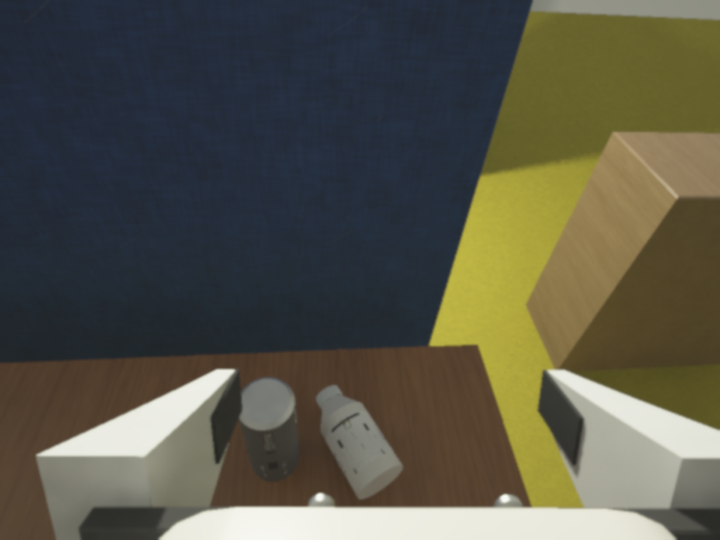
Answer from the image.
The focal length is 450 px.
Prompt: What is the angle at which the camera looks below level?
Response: around 45 deg

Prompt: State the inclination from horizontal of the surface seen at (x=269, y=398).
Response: around 0 deg

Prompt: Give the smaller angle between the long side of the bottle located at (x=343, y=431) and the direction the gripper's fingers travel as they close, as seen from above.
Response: around 58 deg

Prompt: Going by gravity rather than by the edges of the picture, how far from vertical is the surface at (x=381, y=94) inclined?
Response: around 0 deg

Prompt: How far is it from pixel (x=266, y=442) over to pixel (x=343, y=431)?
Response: around 9.7 centimeters

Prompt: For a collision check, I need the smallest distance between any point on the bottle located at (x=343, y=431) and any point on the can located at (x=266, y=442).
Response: around 2.8 centimeters

